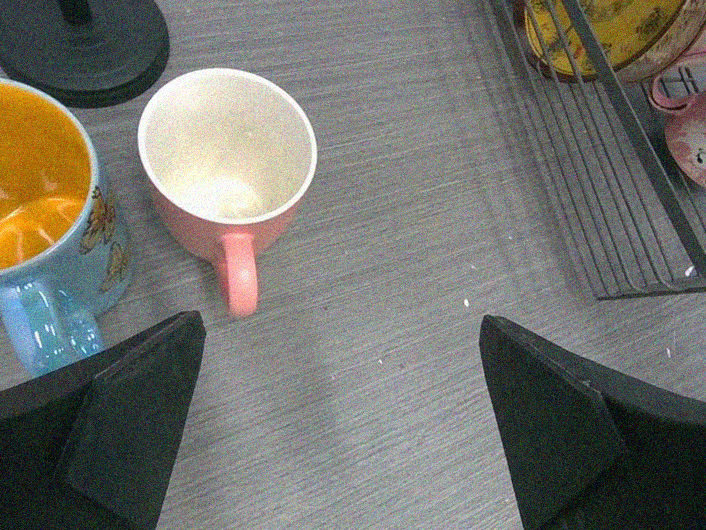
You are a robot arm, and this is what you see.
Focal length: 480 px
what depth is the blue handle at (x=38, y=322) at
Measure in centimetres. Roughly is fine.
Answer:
About 18 centimeters
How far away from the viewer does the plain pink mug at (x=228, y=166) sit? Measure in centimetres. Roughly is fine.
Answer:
About 30 centimeters
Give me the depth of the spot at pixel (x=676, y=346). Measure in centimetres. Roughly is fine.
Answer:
About 40 centimeters
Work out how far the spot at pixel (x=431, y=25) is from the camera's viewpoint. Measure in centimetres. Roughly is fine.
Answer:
About 42 centimeters
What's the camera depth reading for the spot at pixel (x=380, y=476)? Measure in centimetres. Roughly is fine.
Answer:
About 30 centimeters
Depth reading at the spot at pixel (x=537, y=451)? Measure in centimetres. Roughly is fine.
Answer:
About 10 centimeters
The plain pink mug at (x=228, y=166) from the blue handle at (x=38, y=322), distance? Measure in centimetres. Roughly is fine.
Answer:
About 16 centimeters
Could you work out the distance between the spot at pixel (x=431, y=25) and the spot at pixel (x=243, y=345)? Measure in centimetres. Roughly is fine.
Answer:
About 32 centimeters
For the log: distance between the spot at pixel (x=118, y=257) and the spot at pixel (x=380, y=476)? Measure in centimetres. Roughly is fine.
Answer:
About 20 centimeters
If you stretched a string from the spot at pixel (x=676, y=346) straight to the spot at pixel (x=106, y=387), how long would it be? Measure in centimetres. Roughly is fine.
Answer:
About 44 centimeters
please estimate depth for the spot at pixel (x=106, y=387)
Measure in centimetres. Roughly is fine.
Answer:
About 9 centimeters
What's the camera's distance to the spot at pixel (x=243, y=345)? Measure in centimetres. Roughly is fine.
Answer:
About 30 centimeters
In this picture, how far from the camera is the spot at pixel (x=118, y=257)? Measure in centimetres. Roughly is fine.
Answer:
About 24 centimeters
